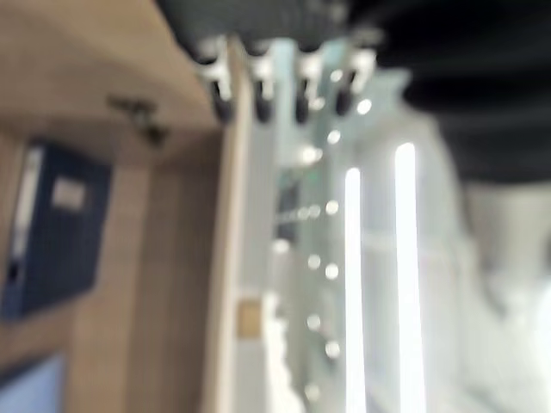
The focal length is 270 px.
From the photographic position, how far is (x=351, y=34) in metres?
0.111

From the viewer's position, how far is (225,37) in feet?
0.369

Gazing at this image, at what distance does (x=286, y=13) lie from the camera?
0.102 m

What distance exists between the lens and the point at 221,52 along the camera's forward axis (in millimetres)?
126

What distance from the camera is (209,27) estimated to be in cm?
10.7

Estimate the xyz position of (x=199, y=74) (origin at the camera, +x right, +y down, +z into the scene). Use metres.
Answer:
(-0.041, -0.074, 0.136)

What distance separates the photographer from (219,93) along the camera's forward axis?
15.0 cm

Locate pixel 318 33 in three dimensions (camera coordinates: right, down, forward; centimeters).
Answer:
(1.5, -7.6, 10.9)

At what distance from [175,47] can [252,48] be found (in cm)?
17.4

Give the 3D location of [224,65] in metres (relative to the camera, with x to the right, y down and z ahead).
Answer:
(-0.029, -0.079, 0.137)

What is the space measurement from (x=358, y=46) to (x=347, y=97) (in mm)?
31

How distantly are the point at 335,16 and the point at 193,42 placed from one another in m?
0.058

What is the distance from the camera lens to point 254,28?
107 mm

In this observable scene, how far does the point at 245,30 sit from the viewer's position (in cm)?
10.8

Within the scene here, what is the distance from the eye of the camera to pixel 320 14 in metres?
0.103

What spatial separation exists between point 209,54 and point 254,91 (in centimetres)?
4.5
